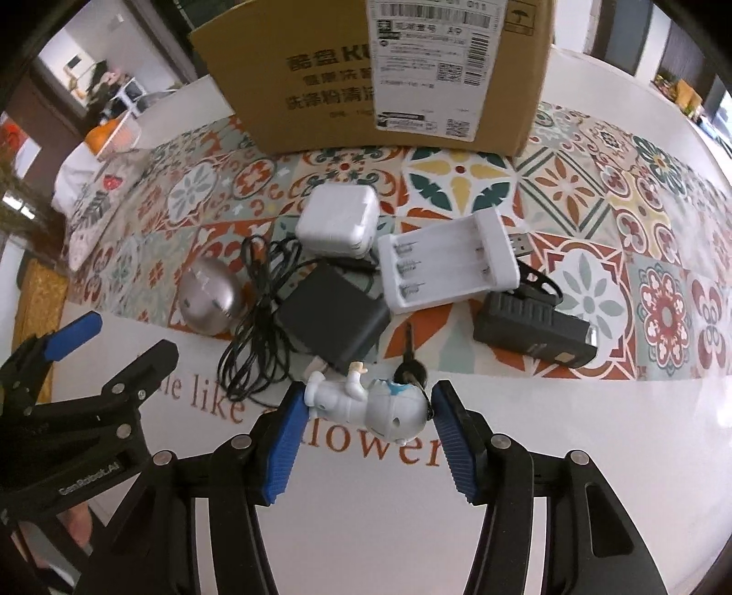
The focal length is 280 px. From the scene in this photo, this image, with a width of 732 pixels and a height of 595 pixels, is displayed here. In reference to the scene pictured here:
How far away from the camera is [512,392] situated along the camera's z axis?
0.471ft

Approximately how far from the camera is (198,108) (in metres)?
0.329

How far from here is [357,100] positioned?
0.157 meters

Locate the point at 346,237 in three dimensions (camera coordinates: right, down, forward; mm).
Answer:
(-14, -44, 157)

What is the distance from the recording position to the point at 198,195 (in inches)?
9.43

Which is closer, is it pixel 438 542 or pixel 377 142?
pixel 438 542

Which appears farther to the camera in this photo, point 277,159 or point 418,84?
point 277,159

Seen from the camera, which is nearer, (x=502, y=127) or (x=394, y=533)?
(x=394, y=533)

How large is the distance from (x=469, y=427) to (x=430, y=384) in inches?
2.90

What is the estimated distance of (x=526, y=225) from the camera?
16.8 centimetres

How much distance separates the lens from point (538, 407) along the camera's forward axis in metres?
0.138

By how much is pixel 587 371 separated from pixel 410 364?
0.116m

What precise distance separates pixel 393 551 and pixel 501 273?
0.175 m

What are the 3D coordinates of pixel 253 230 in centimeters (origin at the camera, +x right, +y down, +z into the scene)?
(-9.4, -6.8, 20.7)

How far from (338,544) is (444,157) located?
0.289 m

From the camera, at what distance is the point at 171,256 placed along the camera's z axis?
8.78 inches

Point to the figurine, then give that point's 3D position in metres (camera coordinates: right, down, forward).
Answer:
(366, 405), at (-0.001, 0.035, 0.107)

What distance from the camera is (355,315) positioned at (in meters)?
0.144
